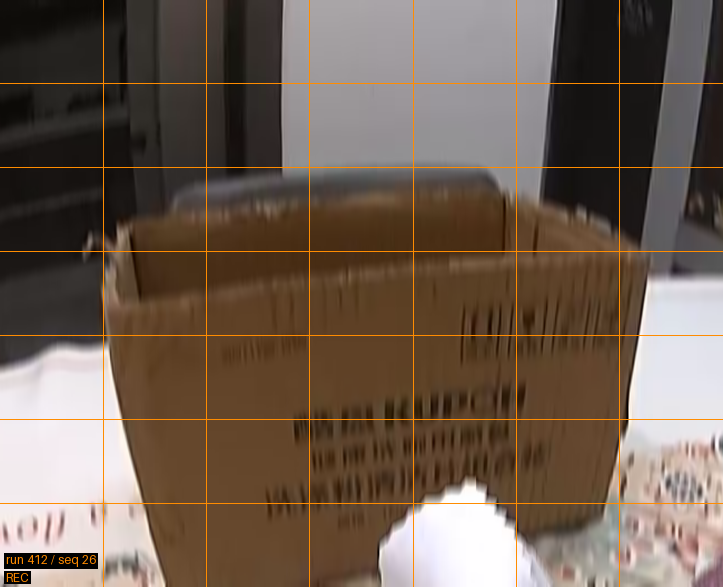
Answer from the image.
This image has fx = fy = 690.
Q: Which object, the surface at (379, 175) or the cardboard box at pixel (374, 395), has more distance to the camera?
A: The surface at (379, 175) is deeper.
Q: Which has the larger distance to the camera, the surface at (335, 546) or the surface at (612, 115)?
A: The surface at (612, 115), it's more distant.
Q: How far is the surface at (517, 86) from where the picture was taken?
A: Somewhere near 146.5 centimetres.
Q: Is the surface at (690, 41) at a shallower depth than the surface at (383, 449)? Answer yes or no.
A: no
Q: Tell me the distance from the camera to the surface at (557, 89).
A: 357.3 centimetres, roughly.
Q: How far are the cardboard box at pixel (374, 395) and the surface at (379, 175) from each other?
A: Approximately 49.6 centimetres.
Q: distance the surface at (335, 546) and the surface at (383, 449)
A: About 5.4 centimetres.
